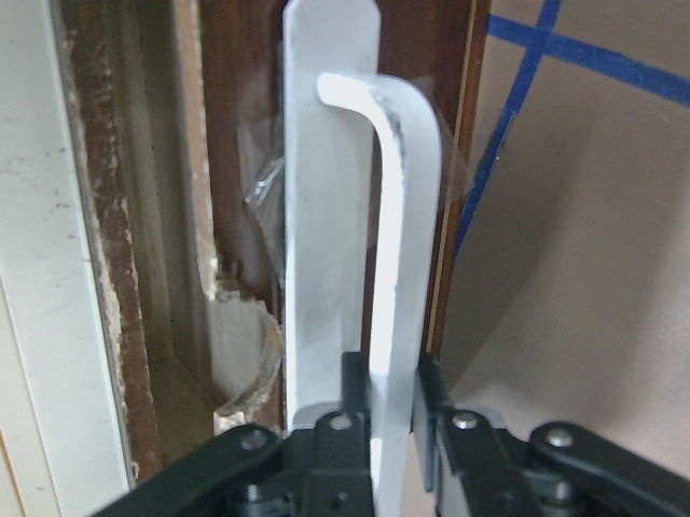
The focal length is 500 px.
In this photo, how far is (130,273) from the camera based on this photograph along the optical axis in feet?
0.602

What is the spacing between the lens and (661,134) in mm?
219

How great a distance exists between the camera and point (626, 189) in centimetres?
23.6

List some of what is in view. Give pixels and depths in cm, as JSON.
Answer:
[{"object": "white bar handle", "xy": [408, 238], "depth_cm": 11.8}]

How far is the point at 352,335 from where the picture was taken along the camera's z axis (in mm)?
159

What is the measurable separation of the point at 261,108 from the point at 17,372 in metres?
0.136

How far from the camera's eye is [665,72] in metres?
0.213

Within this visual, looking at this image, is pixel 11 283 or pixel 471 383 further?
pixel 471 383

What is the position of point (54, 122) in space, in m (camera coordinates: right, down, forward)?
(-0.094, -0.042, 0.158)

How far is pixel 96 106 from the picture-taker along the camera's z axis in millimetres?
158

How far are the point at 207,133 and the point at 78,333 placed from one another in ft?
0.376

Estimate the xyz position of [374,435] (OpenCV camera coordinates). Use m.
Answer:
(0.006, 0.050, 0.142)

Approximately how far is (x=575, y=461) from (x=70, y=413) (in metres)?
0.181

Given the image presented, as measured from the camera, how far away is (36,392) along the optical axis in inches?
7.21

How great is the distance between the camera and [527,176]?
27.2 cm

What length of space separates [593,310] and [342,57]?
8.05 inches

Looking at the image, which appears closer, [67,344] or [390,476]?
[390,476]

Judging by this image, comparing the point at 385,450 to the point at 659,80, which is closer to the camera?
the point at 385,450
